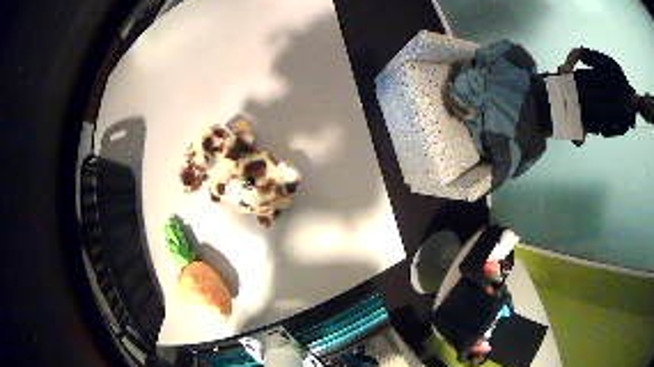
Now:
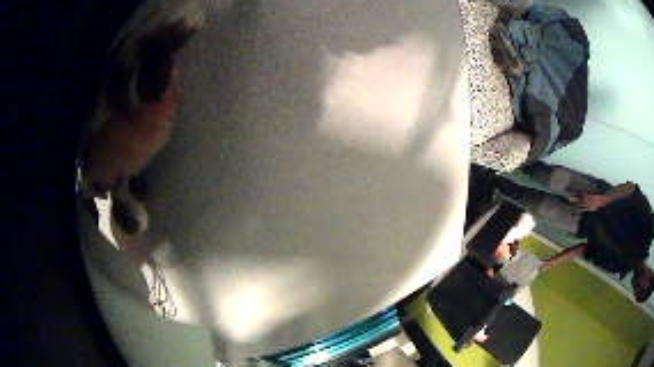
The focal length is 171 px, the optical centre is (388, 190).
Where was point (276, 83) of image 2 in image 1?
[315, 194]
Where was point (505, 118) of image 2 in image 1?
[469, 156]
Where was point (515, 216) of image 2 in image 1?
[497, 235]
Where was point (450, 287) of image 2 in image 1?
[450, 307]
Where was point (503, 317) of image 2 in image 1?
[506, 327]
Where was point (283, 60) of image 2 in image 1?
[316, 188]
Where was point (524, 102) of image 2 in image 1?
[483, 138]
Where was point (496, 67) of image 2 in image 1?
[452, 119]
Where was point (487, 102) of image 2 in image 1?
[449, 149]
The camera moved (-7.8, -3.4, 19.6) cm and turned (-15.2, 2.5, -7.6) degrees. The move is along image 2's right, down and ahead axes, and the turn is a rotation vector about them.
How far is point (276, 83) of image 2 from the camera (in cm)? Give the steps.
Match in image 1: (315, 194)
Lens distortion: too large to triangulate
Depth by eye ≈ 5.6 cm
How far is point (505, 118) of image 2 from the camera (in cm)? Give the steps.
Match in image 1: (469, 156)
Lens distortion: too large to triangulate
Depth by eye ≈ 66.0 cm
